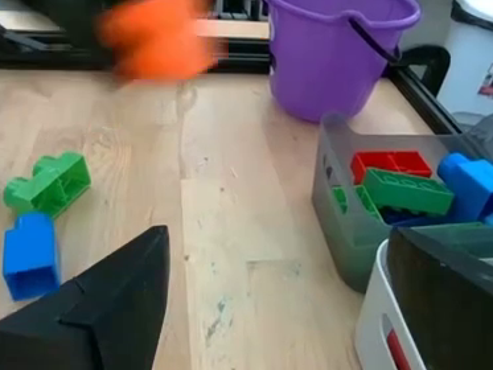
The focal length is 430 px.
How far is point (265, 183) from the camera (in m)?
0.404
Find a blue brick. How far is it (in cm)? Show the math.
Pixel: (32, 259)
Edges: (3, 258), (57, 254)
Size in pixels = sqrt((57 - 3)^2 + (258 - 254)^2) = 54 px
Actual size: about 3.4 cm
Depth = focal length * actual size / size in pixels = 430 * 3.4 / 54 = 27.1 cm
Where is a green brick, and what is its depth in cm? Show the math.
Pixel: (417, 194)
Edges: (364, 185), (452, 201)
Size in pixels = sqrt((452 - 364)^2 + (201 - 185)^2) = 89 px
Actual size: about 6.9 cm
Depth = focal length * actual size / size in pixels = 430 * 6.9 / 89 = 33.3 cm
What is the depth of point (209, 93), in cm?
52.2
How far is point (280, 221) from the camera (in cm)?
36.7
